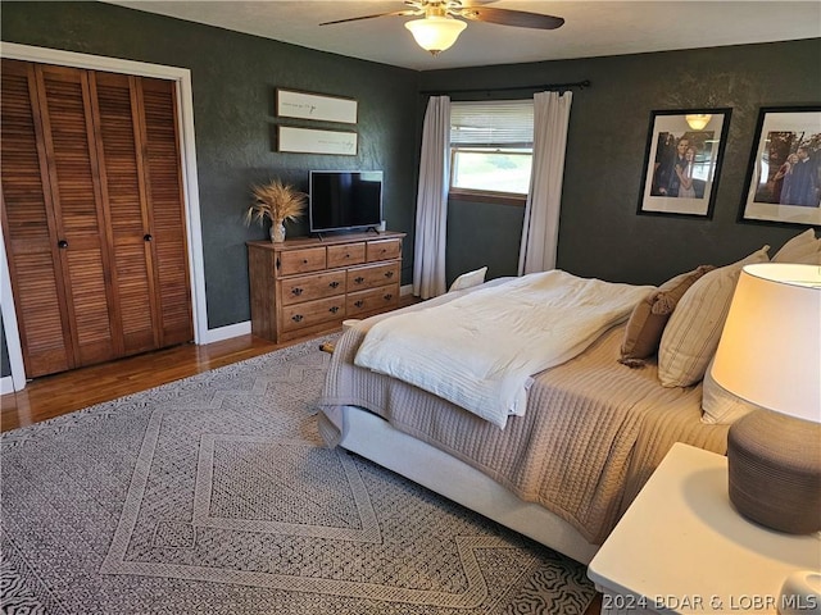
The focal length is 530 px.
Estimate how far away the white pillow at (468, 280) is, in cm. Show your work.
Opposite edges: (449, 288), (486, 274)
True size: about 25.9 cm
Size in pixels = sqrt((486 - 449)^2 + (288 - 274)^2) = 40 px
Distance = focal length * true size / size in pixels = 530 * 25.9 / 40 = 343.2 cm
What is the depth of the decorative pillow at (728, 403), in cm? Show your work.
Opposite edges: (710, 362), (755, 409)
True size: about 20.7 cm
Size in pixels = sqrt((755 - 710)^2 + (409 - 362)^2) = 65 px
Distance = focal length * true size / size in pixels = 530 * 20.7 / 65 = 168.8 cm
